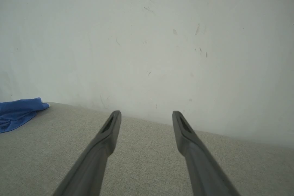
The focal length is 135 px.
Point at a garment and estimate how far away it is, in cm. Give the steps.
Pixel: (3, 113)
Edge pixels: (6, 102), (12, 130)
Apparent size = √((12 − 6)² + (130 − 102)²) = 29 px
Physical size ≈ 8.1 cm
Distance from the camera = focal length × physical size / apparent size = 135 × 8.1 / 29 = 37.7 cm
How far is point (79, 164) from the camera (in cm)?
6.3
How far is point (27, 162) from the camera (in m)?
0.260
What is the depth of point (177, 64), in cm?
42.4
